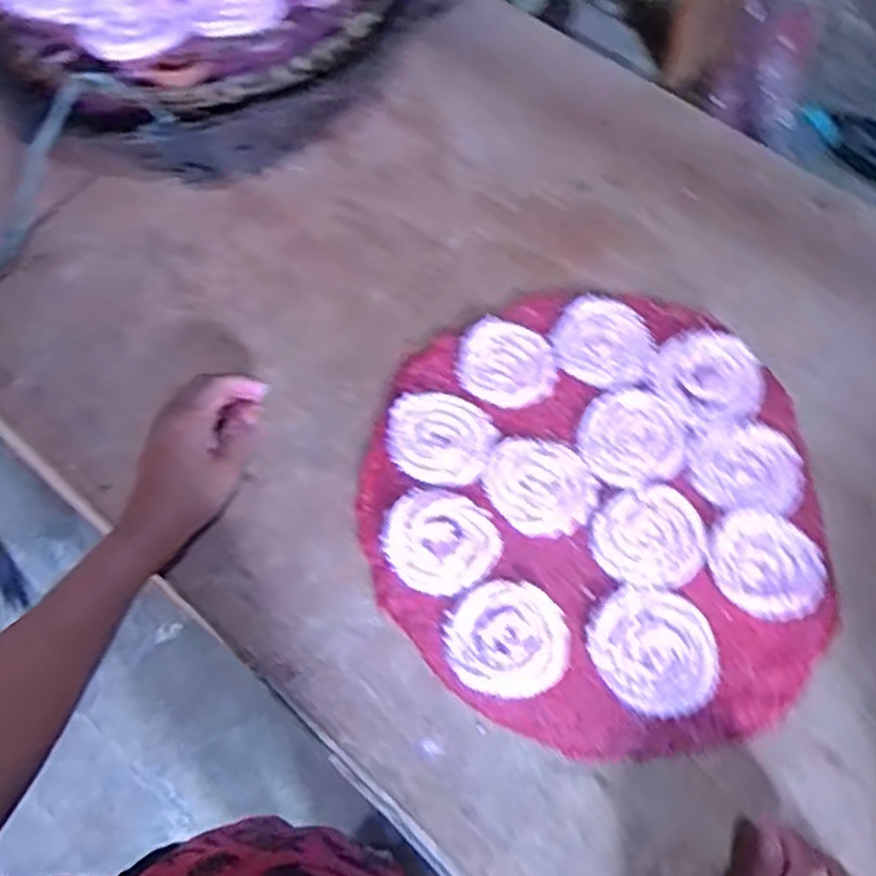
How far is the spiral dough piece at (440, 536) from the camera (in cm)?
57.9
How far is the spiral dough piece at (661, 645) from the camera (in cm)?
54.3
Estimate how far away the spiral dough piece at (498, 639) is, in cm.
54.8
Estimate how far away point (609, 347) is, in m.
0.650
